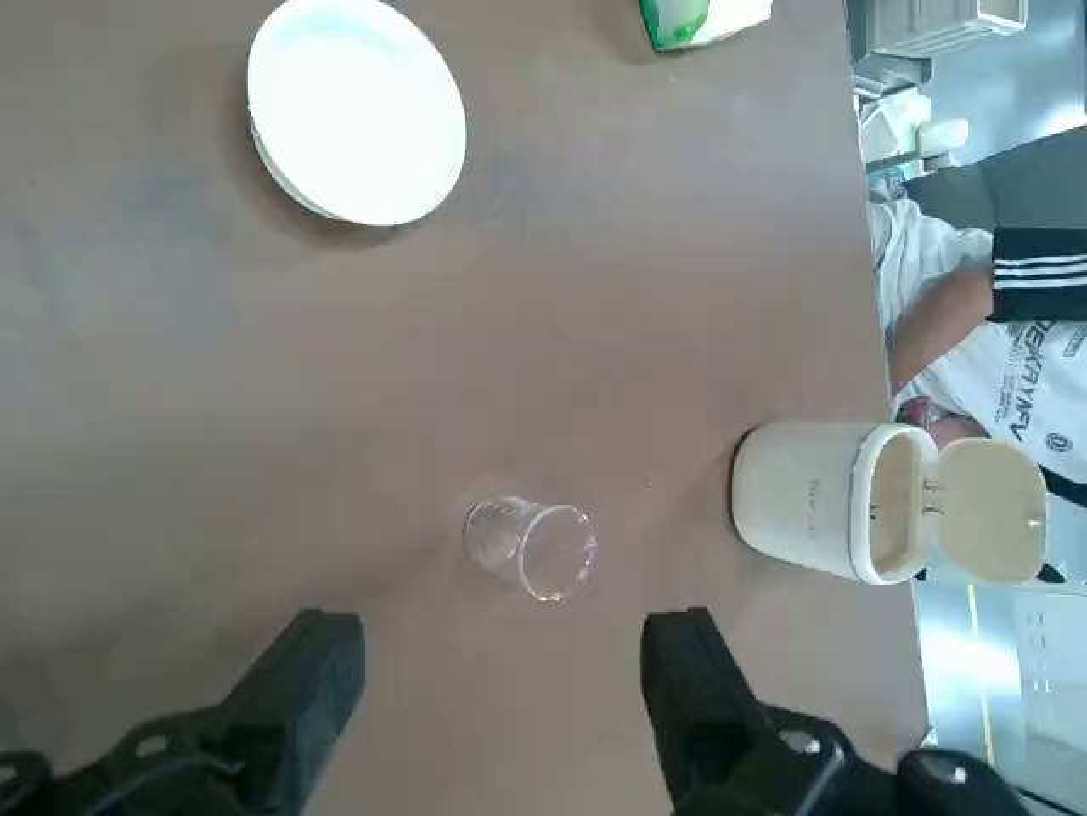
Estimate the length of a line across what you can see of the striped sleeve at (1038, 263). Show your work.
Real size ~ 14.6 cm
Edge pixels: (1038, 228), (1038, 318)
Size in pixels = 318 - 228 = 90 px
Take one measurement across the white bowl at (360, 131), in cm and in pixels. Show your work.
Real size ~ 11.6 cm
Edge pixels: (250, 113), (462, 113)
Size in pixels = 462 - 250 = 212 px
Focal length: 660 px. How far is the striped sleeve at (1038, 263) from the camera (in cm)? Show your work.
Depth = focal length * real size / size in pixels = 660 * 14.6 / 90 = 107.1 cm
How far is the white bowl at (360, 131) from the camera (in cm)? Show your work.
Depth = focal length * real size / size in pixels = 660 * 11.6 / 212 = 36.1 cm
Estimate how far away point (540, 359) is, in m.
0.477
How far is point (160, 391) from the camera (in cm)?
33.2
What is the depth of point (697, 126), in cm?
56.7
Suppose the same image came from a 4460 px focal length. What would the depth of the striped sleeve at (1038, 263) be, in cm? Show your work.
Depth = focal length * real size / size in pixels = 4460 * 14.6 / 90 = 723.5 cm
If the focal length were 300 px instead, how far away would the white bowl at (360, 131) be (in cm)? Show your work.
Depth = focal length * real size / size in pixels = 300 * 11.6 / 212 = 16.4 cm
